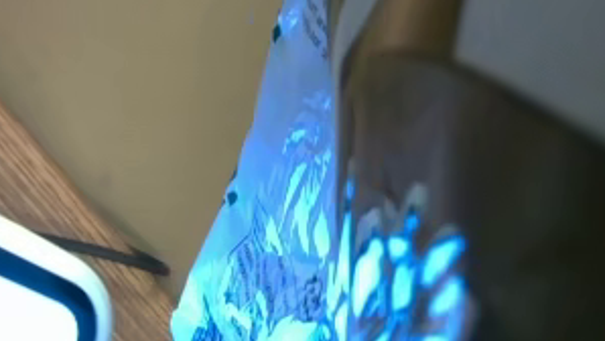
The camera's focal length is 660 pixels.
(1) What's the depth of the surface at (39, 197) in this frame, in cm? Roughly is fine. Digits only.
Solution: 31
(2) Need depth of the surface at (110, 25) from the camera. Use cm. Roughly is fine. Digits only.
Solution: 26
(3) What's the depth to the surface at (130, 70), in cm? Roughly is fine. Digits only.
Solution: 27
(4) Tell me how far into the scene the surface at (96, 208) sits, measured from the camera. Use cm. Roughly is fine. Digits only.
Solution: 33
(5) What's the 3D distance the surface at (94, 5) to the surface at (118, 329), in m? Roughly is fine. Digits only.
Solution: 0.15
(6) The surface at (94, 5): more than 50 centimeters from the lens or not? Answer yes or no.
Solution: no
